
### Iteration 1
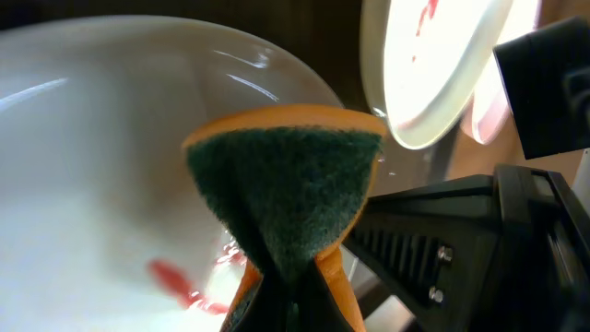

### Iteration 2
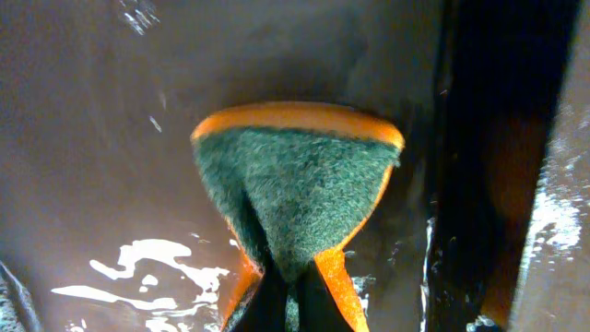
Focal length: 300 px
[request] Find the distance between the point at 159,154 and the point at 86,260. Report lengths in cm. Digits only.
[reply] 5.9
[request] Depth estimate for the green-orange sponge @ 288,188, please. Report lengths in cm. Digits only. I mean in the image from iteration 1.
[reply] 8.1
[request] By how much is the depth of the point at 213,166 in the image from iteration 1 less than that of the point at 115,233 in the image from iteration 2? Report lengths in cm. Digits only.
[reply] 3.2
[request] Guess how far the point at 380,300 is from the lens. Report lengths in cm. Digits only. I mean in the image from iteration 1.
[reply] 29.1
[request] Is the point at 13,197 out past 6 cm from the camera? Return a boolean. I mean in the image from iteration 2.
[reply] True
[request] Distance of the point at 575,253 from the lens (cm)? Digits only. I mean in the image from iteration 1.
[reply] 9.3
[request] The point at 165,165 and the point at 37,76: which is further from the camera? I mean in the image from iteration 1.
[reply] point at 165,165
